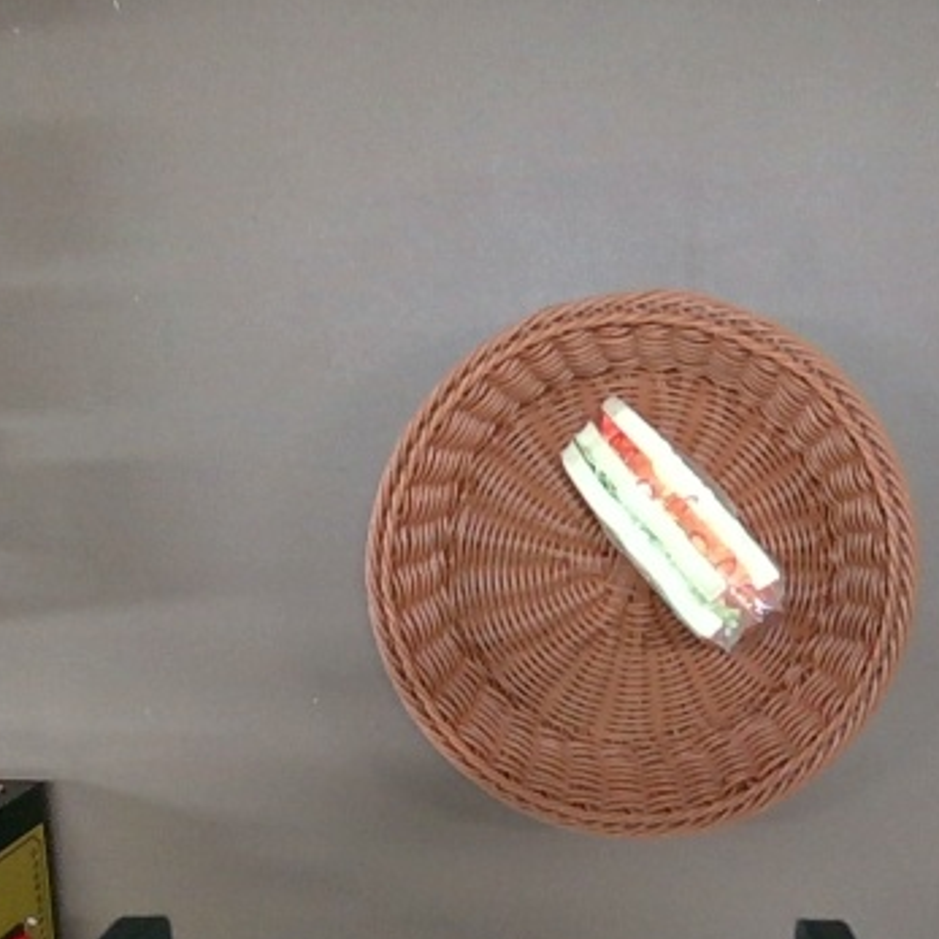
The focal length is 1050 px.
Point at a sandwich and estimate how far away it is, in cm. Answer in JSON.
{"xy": [672, 520], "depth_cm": 50.9}
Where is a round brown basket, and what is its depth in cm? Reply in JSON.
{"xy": [485, 721], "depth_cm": 60.2}
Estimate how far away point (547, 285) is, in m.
0.591
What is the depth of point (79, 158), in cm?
58.8
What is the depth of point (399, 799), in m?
0.641
